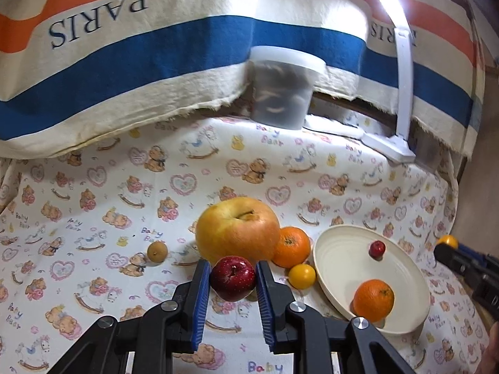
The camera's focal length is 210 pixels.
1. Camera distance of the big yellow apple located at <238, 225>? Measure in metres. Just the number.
0.187
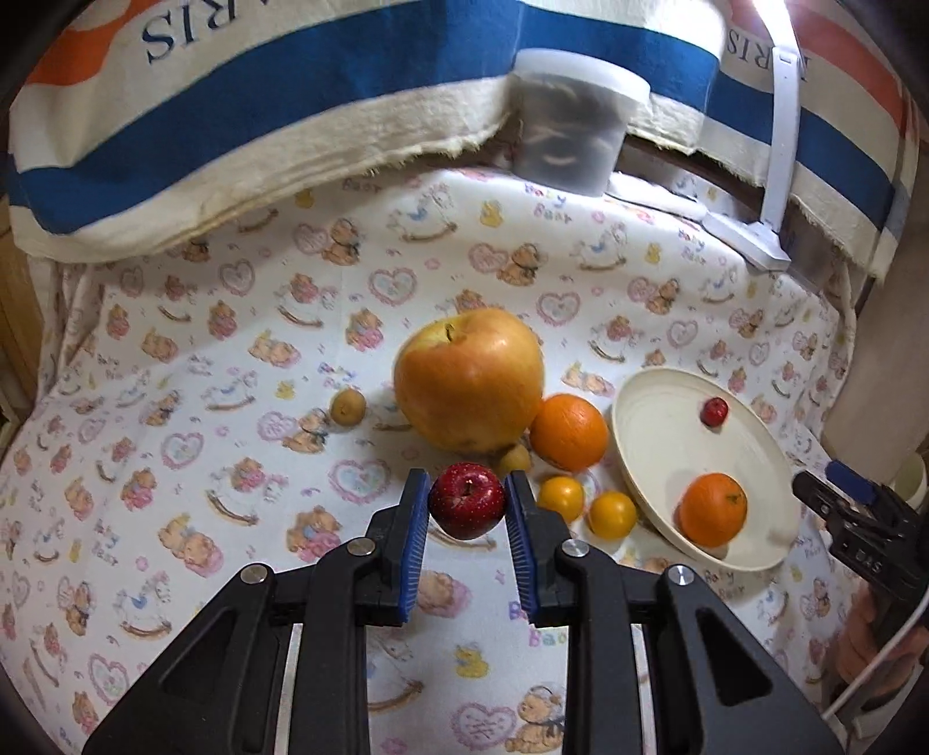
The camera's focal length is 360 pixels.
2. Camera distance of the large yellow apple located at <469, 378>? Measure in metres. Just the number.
0.167
